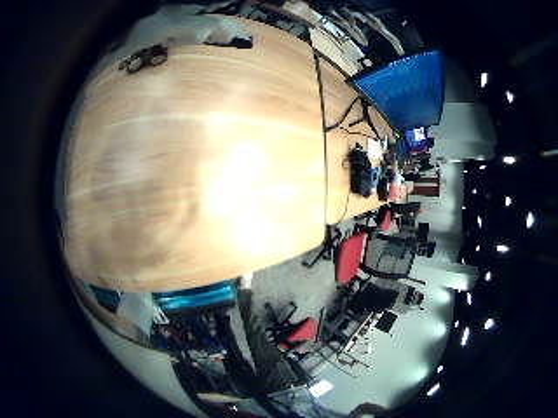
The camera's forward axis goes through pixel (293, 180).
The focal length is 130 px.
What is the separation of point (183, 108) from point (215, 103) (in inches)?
2.37

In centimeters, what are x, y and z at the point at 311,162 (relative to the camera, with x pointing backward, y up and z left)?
(-34.0, 7.8, -5.2)

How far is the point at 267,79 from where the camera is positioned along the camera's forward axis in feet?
0.82

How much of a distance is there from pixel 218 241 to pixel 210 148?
0.17 m

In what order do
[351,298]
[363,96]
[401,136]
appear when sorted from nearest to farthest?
[363,96]
[401,136]
[351,298]

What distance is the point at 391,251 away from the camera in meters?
3.15

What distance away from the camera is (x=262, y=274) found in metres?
1.07

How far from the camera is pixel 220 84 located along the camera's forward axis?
0.633ft

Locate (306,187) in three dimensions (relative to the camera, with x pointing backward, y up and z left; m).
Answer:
(-0.332, 0.012, -0.037)

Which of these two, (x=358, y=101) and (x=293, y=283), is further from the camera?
(x=293, y=283)

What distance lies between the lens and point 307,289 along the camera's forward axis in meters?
1.44

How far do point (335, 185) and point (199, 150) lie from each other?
0.44 metres

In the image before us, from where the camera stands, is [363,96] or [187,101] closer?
[187,101]

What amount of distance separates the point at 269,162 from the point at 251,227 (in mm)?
138

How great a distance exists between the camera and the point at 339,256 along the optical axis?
951mm

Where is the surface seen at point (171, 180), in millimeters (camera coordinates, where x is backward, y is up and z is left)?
(-165, 20, 197)

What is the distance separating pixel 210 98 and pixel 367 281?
5.470 feet

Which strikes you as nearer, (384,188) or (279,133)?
(279,133)

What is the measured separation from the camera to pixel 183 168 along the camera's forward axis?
177mm

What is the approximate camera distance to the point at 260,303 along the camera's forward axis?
1.06m

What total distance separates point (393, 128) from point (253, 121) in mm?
947

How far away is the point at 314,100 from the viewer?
34.2cm

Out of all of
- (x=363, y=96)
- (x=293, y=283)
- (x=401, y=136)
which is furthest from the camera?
(x=293, y=283)
